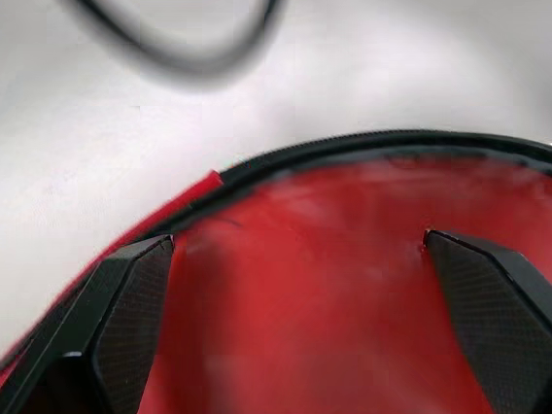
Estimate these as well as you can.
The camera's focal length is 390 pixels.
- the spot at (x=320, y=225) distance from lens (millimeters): 108
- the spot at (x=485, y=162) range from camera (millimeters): 119
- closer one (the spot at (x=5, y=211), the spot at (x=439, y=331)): spot at (x=439, y=331)
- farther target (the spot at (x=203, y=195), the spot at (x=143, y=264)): spot at (x=203, y=195)
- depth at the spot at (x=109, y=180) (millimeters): 141
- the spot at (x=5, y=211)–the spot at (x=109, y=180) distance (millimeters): 40
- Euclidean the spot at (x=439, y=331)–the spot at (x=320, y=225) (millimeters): 39
